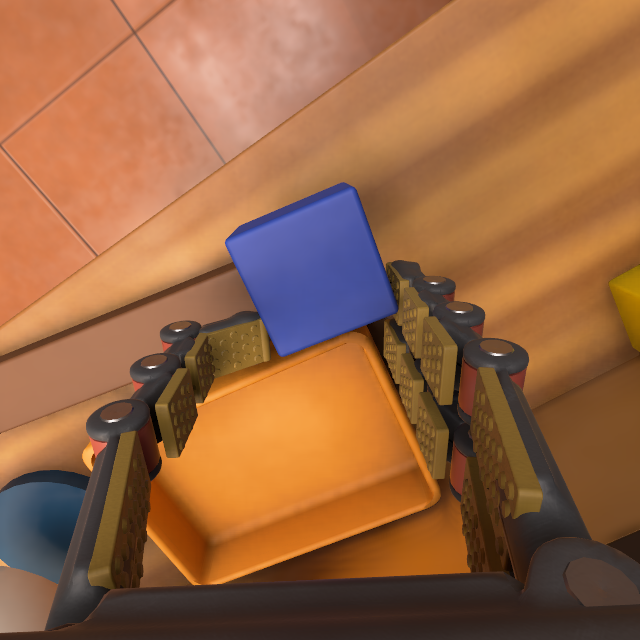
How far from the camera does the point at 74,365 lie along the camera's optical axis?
0.214 metres

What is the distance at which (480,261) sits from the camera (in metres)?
0.220

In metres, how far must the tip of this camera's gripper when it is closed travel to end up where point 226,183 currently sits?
0.087

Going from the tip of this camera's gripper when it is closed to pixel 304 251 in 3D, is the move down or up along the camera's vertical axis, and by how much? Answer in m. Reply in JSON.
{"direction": "up", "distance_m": 0.028}

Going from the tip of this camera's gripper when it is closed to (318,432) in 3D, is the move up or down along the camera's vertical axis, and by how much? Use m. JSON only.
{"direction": "down", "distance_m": 0.062}

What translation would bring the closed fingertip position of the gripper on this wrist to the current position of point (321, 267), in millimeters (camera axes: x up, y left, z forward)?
(23, -3, -22)

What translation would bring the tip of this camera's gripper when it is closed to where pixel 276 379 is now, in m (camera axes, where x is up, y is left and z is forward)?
(-0.028, 0.021, 0.069)

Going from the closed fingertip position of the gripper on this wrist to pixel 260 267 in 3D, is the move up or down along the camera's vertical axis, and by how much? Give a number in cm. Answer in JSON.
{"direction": "up", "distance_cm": 2.3}

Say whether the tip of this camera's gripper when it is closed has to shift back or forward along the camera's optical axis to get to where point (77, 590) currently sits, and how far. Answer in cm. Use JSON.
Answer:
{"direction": "back", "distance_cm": 10.0}

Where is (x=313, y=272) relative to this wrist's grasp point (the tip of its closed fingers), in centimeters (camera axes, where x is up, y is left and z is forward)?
(2.2, -0.1, -2.1)

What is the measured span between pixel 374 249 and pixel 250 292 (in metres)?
0.046

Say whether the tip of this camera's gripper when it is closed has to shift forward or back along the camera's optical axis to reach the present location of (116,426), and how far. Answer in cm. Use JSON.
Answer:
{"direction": "back", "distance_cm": 6.7}

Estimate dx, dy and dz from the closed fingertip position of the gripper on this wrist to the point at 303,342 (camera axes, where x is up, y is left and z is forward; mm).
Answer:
(-3, 3, -12)

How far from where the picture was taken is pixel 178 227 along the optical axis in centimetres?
20.7

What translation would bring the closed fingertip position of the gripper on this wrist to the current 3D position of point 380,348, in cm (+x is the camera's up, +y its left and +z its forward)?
(-1.1, -3.7, 6.9)

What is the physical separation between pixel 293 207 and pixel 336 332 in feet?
0.155

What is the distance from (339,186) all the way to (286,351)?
0.208 ft

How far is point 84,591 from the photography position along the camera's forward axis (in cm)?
6.9

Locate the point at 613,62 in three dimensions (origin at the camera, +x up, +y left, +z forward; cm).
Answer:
(11.3, -12.9, 18.7)

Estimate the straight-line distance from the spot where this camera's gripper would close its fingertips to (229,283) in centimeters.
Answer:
5.6
